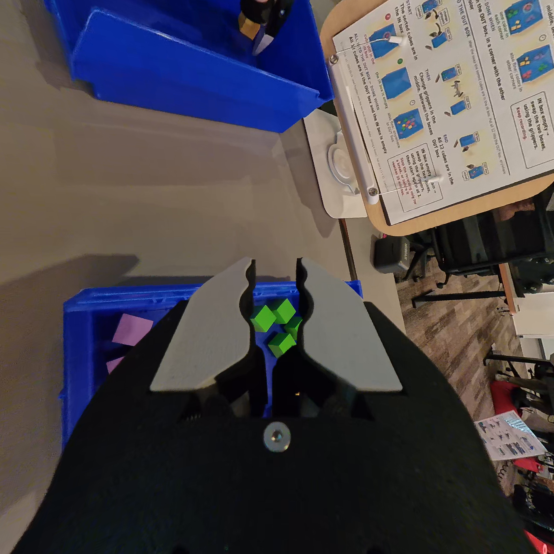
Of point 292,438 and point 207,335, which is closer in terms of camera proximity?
point 292,438

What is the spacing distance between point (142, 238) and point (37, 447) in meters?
0.192

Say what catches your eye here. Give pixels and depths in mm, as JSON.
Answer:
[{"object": "grey table", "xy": [149, 194], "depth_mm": 259}, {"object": "yellow cube", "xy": [249, 28], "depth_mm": 366}, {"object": "printed instruction sheet", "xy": [449, 105], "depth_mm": 311}]

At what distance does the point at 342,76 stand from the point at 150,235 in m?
0.333

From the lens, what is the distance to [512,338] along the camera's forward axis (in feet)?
15.248

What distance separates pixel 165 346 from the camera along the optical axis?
2.94 inches

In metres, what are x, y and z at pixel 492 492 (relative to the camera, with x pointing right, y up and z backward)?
(0.042, -0.042, -0.046)

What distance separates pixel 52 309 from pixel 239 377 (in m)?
0.221

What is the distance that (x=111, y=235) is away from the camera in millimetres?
232

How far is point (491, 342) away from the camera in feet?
12.241

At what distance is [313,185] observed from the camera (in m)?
0.435

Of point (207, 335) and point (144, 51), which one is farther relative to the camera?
point (144, 51)

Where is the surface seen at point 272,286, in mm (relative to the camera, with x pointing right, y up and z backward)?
(-4, -10, -226)

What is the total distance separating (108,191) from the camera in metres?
0.235

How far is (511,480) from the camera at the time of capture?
3.164m

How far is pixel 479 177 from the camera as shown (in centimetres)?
31.6

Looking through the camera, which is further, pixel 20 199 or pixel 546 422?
pixel 546 422

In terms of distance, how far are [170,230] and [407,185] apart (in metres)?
0.332
